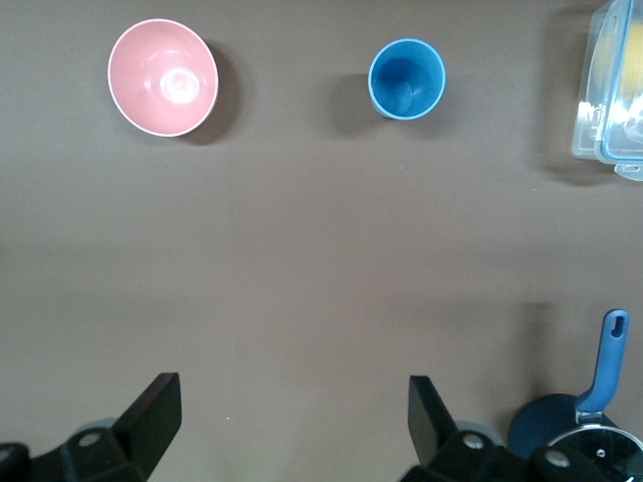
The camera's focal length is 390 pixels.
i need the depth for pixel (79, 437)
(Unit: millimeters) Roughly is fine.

104 mm

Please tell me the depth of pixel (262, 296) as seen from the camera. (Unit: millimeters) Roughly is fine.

580 mm

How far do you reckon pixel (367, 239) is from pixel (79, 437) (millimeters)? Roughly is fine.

477 mm

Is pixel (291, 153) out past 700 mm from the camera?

no

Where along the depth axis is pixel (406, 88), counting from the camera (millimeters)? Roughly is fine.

512 mm

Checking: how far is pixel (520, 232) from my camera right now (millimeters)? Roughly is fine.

553 mm

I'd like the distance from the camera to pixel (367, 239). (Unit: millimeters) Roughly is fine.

559 mm

